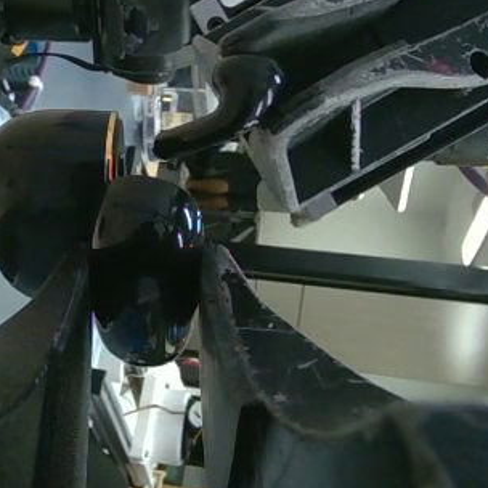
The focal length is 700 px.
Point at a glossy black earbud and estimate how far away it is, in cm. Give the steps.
Pixel: (150, 227)
Edges: (137, 363), (153, 179)
Apparent size = sqrt((153 - 137)^2 + (363 - 179)^2) = 185 px
Real size: about 3.6 cm
Distance from the camera = focal length * real size / apparent size = 700 * 3.6 / 185 = 13.6 cm
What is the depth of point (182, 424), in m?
1.034
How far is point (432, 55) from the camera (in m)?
0.175
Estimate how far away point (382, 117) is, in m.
0.204
